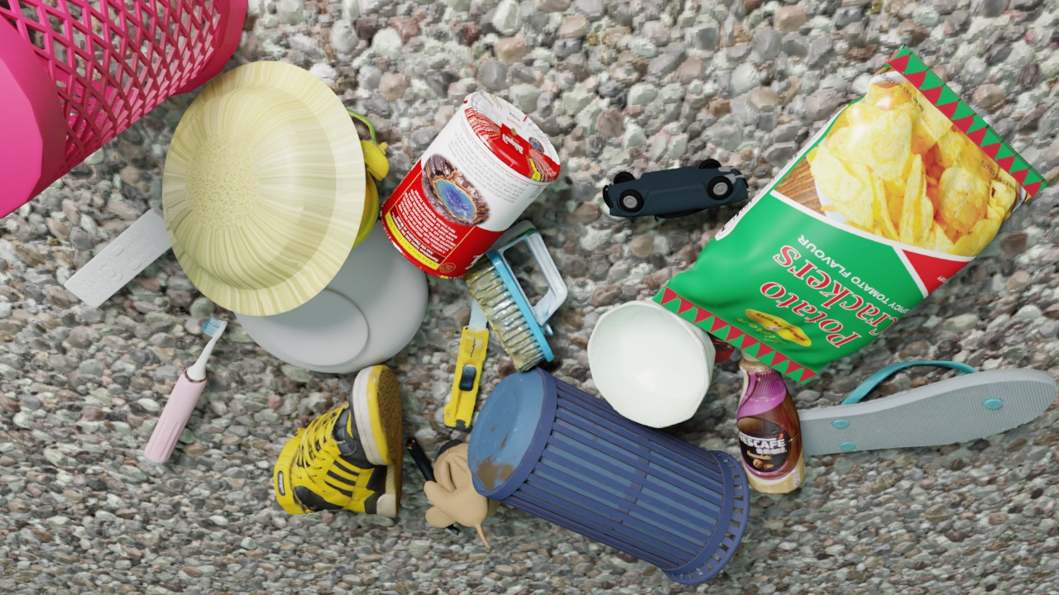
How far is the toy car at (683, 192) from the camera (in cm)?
60.2
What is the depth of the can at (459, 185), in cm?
57.5
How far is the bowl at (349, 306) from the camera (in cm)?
66.0
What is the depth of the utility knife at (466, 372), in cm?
74.2
